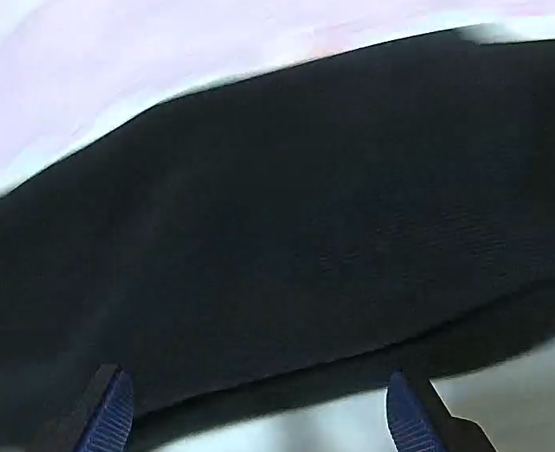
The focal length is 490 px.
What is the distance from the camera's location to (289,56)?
26.9 cm

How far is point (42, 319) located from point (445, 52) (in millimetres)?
265

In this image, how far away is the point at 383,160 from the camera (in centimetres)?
21.4

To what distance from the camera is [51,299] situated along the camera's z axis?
270 millimetres

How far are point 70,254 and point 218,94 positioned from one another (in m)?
0.123

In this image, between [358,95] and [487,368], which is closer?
[487,368]

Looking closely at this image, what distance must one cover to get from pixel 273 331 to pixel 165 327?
0.185ft

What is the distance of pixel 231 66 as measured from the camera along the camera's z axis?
0.281m

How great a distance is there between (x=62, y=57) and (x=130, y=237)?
17.4 centimetres

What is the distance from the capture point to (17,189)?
287mm

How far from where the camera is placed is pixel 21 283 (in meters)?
0.280

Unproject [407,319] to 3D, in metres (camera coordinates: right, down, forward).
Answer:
(0.055, 0.039, 0.204)

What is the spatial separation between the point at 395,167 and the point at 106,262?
157mm

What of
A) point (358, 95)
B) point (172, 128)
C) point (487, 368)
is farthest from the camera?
point (172, 128)

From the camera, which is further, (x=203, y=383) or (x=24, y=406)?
(x=24, y=406)

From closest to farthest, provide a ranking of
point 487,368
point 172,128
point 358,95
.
point 487,368, point 358,95, point 172,128

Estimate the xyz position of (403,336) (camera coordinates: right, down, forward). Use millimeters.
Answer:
(54, 47, 204)

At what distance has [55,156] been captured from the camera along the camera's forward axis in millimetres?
325

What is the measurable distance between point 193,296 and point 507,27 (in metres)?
0.210

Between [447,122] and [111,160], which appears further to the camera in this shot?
[111,160]

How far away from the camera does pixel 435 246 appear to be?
0.663 ft

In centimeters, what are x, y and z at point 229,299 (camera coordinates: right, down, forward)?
(-2.2, 3.5, 23.2)

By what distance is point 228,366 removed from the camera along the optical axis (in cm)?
22.8
